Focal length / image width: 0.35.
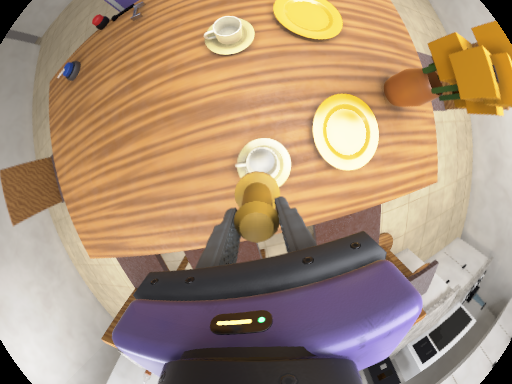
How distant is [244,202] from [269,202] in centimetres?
2.4

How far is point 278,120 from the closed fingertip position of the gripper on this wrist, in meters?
0.42

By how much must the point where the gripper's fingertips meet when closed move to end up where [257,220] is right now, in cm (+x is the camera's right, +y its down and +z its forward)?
(-0.1, 0.0, -4.6)

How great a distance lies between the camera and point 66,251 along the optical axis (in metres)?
1.72

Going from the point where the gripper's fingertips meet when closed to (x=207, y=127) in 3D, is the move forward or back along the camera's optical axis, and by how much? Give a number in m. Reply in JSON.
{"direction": "forward", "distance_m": 0.340}

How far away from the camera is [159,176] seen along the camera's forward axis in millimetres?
568

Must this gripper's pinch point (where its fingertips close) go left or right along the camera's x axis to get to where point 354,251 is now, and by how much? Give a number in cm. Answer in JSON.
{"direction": "right", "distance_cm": 3.6}

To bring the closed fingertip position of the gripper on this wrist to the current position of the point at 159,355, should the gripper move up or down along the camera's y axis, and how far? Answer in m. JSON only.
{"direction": "down", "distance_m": 0.028}

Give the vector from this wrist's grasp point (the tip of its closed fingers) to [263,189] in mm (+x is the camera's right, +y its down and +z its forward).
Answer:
(7, -25, 14)

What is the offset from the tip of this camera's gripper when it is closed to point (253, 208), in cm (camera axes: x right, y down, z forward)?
(-0.4, -0.9, -4.3)

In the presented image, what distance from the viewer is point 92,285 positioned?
188.9 centimetres

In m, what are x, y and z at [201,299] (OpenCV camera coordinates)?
(-0.021, 0.041, 0.057)

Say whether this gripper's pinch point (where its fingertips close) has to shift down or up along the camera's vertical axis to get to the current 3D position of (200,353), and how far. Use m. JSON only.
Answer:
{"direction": "down", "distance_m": 0.019}

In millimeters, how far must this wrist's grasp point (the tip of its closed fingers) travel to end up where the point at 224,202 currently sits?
421

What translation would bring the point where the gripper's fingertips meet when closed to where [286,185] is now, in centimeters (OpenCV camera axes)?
(9.8, -4.3, 38.9)

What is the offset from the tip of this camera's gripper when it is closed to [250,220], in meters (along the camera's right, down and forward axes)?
(-0.006, 0.001, -0.045)

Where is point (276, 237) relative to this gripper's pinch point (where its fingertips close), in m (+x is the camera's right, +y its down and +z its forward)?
(0.176, 0.372, 1.317)

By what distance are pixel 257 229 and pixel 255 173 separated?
9.9 cm

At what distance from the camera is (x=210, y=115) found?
514 mm
